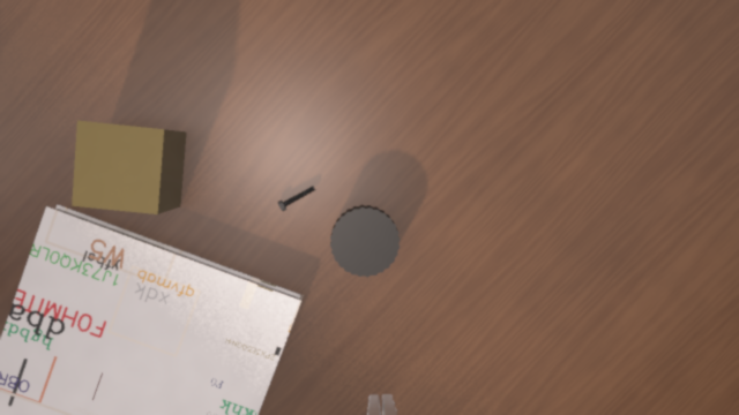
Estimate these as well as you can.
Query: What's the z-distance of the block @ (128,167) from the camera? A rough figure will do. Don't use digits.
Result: thirty-five centimetres
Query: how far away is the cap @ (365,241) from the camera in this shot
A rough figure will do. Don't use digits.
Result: thirty-eight centimetres
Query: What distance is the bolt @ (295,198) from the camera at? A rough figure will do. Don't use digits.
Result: thirty-nine centimetres
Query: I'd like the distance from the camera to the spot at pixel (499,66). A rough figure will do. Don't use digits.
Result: thirty-nine centimetres
